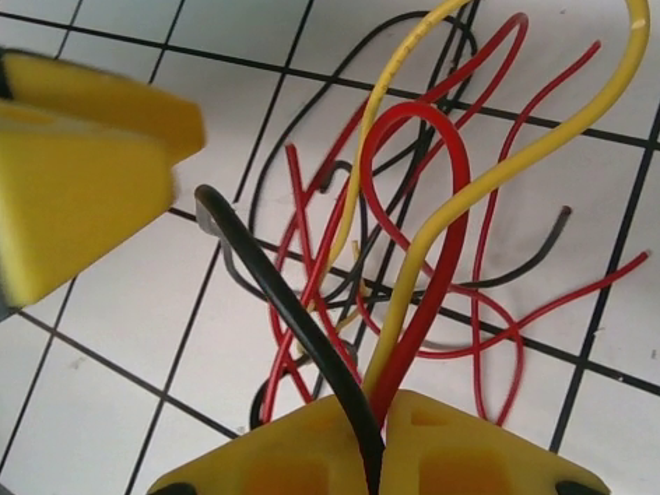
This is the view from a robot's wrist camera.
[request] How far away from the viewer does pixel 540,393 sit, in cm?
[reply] 23.7 cm
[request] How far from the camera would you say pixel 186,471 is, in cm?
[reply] 6.9 cm
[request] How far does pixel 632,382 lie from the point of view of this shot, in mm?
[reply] 223 mm
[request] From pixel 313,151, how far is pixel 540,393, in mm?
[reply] 168 mm
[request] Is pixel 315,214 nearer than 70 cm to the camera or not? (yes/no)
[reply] yes
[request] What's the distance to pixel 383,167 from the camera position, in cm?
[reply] 28.3 cm
